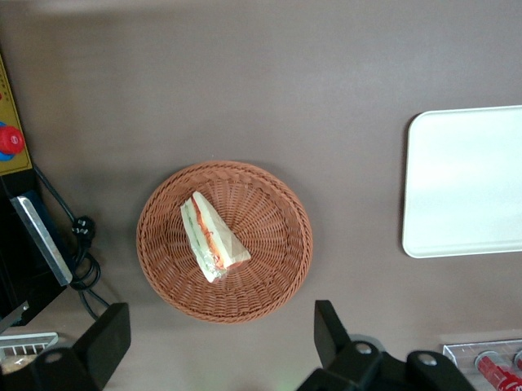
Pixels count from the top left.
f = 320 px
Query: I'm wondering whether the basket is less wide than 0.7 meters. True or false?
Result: True
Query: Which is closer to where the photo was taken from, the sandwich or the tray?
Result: The sandwich
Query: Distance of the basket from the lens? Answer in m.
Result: 0.576 meters
